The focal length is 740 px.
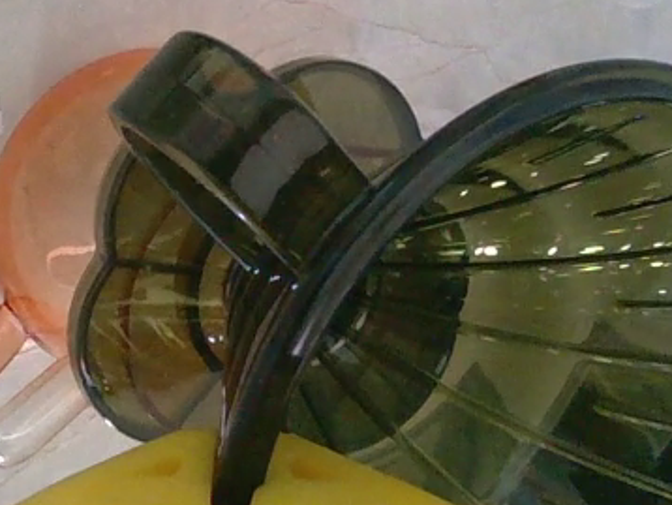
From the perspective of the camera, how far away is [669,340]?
143mm

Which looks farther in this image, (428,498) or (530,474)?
(530,474)

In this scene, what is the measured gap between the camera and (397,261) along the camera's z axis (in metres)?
0.160

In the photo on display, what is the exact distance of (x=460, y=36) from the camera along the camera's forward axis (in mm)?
291

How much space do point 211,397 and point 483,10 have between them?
20.5 cm

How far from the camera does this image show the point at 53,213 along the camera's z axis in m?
0.214

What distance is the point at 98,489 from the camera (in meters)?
0.073

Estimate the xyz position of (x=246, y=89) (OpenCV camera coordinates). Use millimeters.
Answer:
(-10, -19, 84)

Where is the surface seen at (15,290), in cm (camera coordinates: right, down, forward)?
(-9.4, 1.1, 20.8)

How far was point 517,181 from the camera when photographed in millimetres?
139

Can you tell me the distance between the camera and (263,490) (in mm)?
76

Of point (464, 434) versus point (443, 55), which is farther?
point (443, 55)

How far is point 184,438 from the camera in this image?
0.286ft

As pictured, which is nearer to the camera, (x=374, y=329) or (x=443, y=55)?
(x=374, y=329)

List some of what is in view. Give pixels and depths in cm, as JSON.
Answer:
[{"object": "dripper", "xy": [537, 305], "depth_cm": 15.3}, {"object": "orange cup", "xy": [42, 248], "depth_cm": 21.5}]

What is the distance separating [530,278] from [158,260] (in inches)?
2.87

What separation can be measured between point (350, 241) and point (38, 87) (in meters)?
0.164
